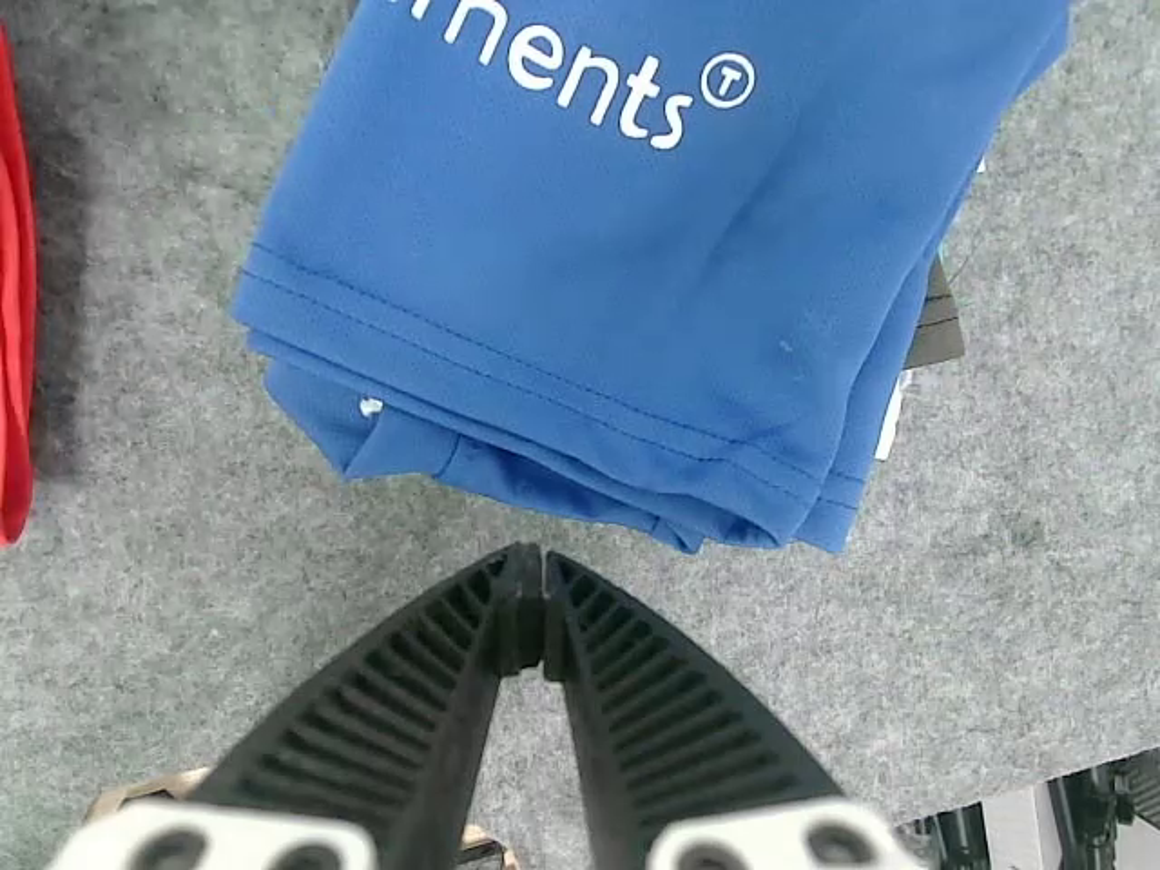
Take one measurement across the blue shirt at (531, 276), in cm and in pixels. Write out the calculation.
Actual size ≈ 16.0 cm
Endpoints: (241, 276), (927, 276)
Size in pixels = 927 - 241 = 686 px
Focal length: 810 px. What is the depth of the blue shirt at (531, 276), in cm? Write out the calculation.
Depth = focal length × actual size / size in pixels = 810 × 16.0 / 686 = 18.9 cm
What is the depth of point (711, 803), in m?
0.082
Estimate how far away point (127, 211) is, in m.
0.240
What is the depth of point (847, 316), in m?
0.191
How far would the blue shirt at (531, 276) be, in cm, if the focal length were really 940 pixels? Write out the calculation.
Depth = focal length × actual size / size in pixels = 940 × 16.0 / 686 = 21.9 cm
